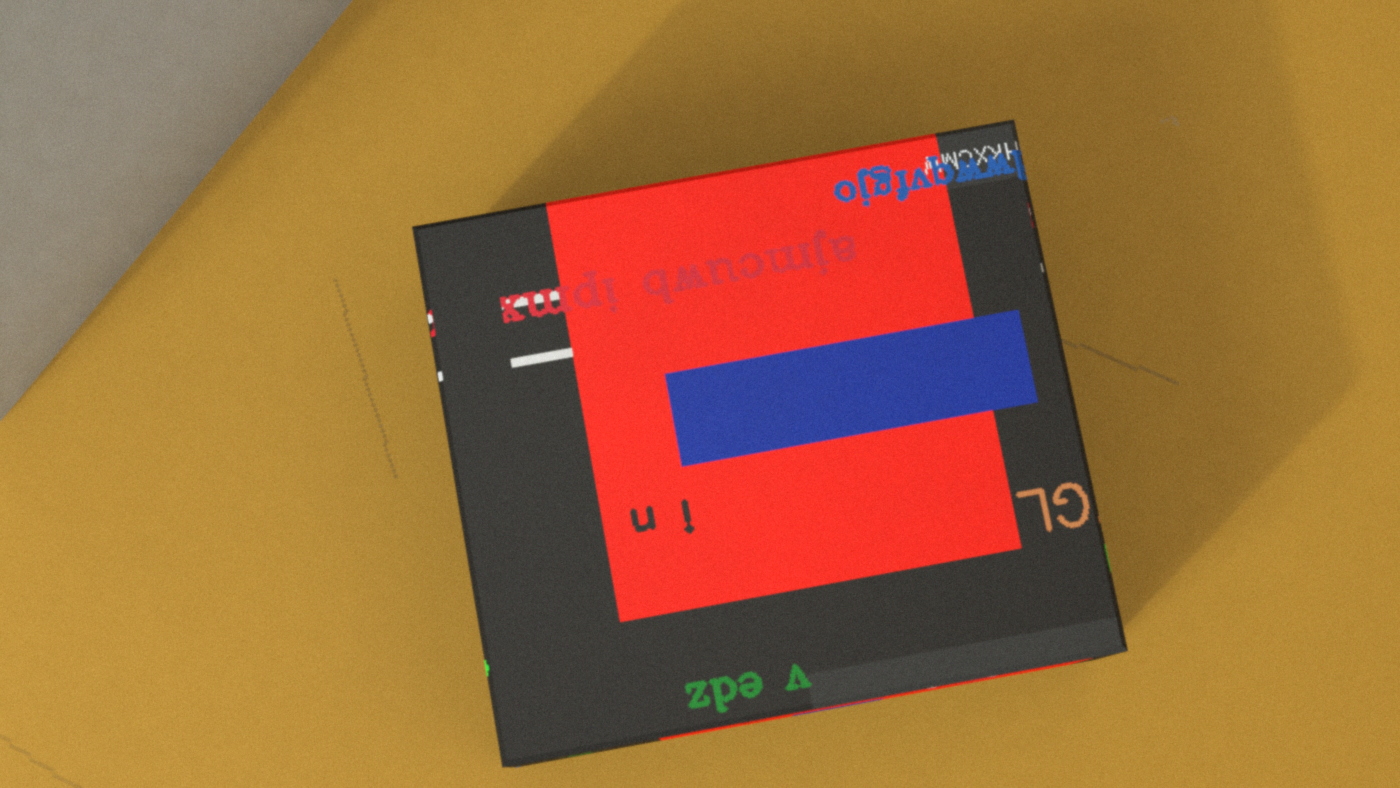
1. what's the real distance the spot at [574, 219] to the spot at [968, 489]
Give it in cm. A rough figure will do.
My estimate is 7 cm.
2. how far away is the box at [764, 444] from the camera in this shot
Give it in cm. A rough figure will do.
I'd say 30 cm.
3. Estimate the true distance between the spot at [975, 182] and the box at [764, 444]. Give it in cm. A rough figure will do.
About 5 cm.
